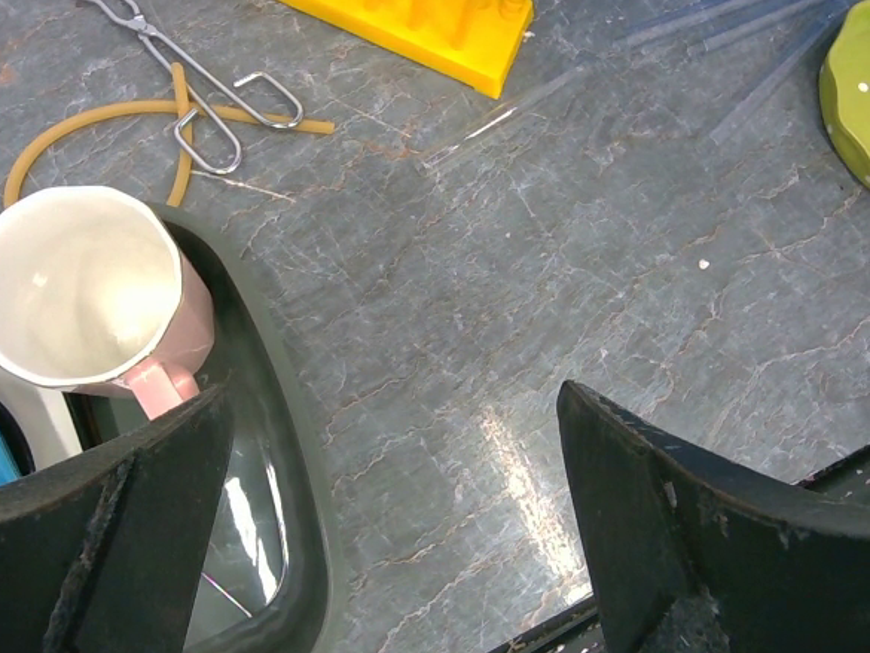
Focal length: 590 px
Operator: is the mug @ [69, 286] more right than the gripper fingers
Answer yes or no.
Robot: no
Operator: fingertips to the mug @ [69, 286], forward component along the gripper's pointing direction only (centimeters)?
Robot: 9.5
